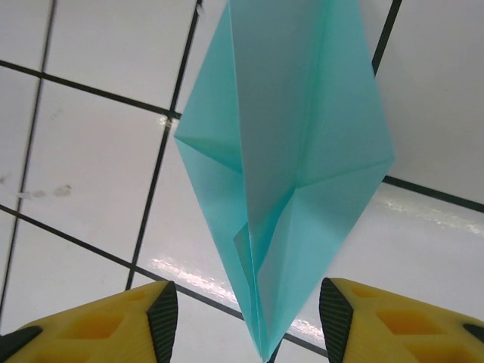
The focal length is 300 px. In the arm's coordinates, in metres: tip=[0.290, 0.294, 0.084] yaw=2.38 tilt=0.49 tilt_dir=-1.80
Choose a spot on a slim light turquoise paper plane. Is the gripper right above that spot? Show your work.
Slim light turquoise paper plane: at (283, 138)
Going straight down, the gripper lands at: (277, 250)
Error right in the picture ≈ 0.003 m
Error up in the picture ≈ 0.054 m
Picture right, in the arm's axes = (cos(yaw), sin(yaw)) = (cos(2.38), sin(2.38)) = (-0.724, 0.690)
Picture up, in the arm's axes = (-sin(yaw), cos(yaw)) = (-0.690, -0.724)
Move = error right × picture right + error up × picture up = 0.003 × (-0.724, 0.690) + 0.054 × (-0.690, -0.724) = (-0.039, -0.037) m
Target = tip + move = (0.290, 0.294) + (-0.039, -0.037) = (0.251, 0.257) m
Length of the move = √((-0.039)² + (-0.037)²) = 0.054 m
Lined up (within 0.02 m)? 0.054 ≥ 0.02, so no
